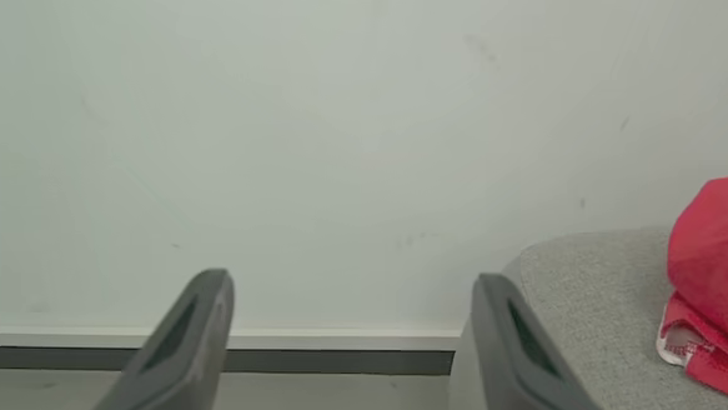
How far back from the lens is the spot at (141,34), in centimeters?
About 64.1 centimeters from the camera.
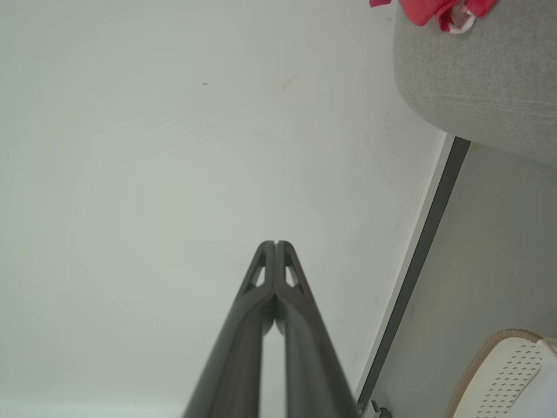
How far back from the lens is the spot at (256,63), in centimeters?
About 56.4 centimeters from the camera.
